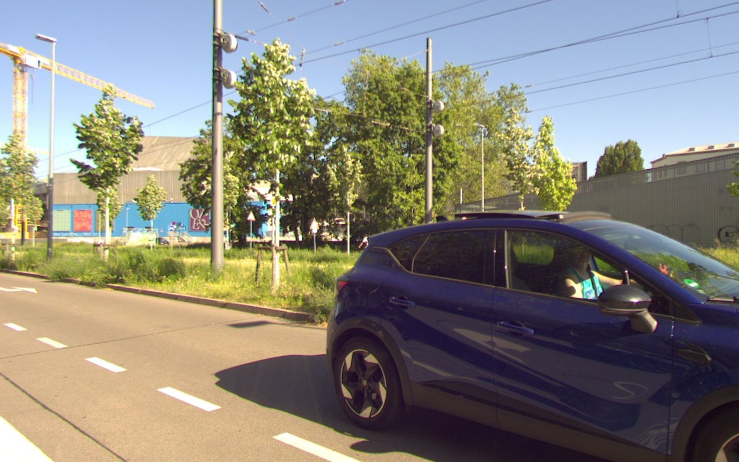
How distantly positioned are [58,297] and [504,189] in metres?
53.8

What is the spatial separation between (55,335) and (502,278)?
7267mm

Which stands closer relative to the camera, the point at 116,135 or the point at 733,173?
the point at 116,135

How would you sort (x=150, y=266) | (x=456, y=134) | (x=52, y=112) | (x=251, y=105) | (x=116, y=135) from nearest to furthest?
(x=251, y=105) < (x=150, y=266) < (x=116, y=135) < (x=52, y=112) < (x=456, y=134)

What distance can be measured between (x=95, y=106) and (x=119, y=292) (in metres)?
8.11

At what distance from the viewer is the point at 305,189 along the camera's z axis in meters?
54.2

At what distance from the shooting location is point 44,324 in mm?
9632

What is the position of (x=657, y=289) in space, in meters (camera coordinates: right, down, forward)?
(1.72, 0.34, 3.06)

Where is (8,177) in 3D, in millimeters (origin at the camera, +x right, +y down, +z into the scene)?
(-17153, -2506, 27166)

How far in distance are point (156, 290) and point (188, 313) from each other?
3531 mm

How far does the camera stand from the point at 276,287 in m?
12.1

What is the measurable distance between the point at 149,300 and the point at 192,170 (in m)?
47.7

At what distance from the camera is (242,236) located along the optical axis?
55.2 metres

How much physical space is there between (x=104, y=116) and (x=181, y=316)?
474 inches

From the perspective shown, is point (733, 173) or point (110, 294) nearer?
point (110, 294)

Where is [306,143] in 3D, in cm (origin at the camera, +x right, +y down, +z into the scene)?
(-142, -196, 1249)

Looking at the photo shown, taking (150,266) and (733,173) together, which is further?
(733,173)

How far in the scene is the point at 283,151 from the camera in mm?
12363

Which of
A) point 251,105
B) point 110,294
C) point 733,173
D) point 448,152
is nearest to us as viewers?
point 251,105

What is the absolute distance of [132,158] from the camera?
761 inches

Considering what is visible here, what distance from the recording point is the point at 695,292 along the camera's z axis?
9.65ft

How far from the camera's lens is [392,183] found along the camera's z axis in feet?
144

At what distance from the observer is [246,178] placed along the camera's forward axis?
5656cm
